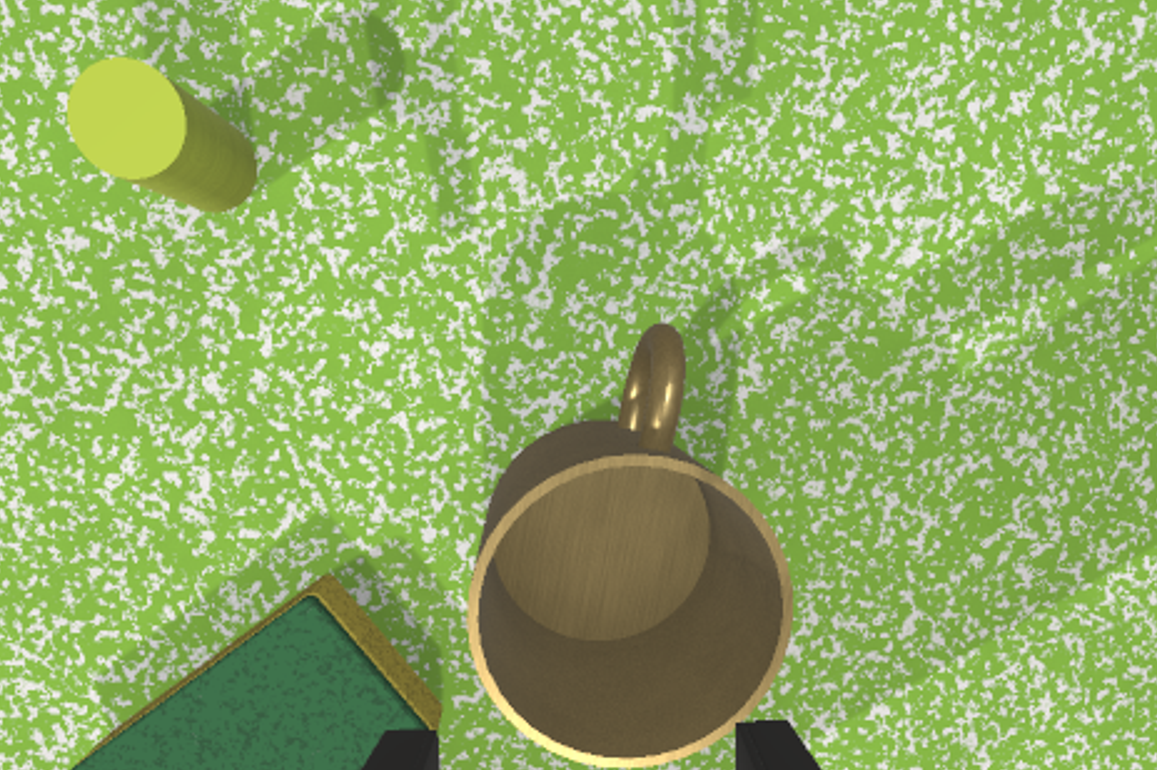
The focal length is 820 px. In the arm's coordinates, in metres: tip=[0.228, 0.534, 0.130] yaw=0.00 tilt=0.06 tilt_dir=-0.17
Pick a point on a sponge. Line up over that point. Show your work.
Sponge: at (255, 738)
Where the gripper would land: (559, 559)
Gap right in the picture: about -0.112 m
Gap up in the picture: about -0.054 m
Picture right, in the arm's axes = (cos(yaw), sin(yaw)) = (cos(0.00), sin(0.00)) = (1.000, 0.000)
Picture up, in the arm's axes = (-sin(yaw), cos(yaw)) = (0.000, 1.000)
Move = gap right * picture right + gap up * picture up = -0.112 * (1.000, 0.000) + (-0.054) * (0.000, 1.000) = (-0.112, -0.054) m
Target = tip + move = (0.228, 0.534) + (-0.112, -0.054) = (0.116, 0.480) m
Distance to move = sqrt((-0.112)^2 + (-0.054)^2) = 0.124 m
Lined up before moving (within 0.02 m)? 0.124 >= 0.02, so no
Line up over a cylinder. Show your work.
Cylinder: at (158, 135)
Where the gripper would land: (559, 559)
Gap right in the picture: about -0.111 m
Gap up in the picture: about 0.143 m
Picture right, in the arm's axes = (cos(yaw), sin(yaw)) = (cos(0.00), sin(0.00)) = (1.000, 0.000)
Picture up, in the arm's axes = (-sin(yaw), cos(yaw)) = (0.000, 1.000)
Move = gap right * picture right + gap up * picture up = -0.111 * (1.000, 0.000) + 0.143 * (0.000, 1.000) = (-0.111, 0.143) m
Target = tip + move = (0.228, 0.534) + (-0.111, 0.143) = (0.117, 0.677) m
Distance to move = sqrt((-0.111)^2 + 0.143^2) = 0.181 m
Lined up before moving (within 0.02 m)? 0.181 >= 0.02, so no
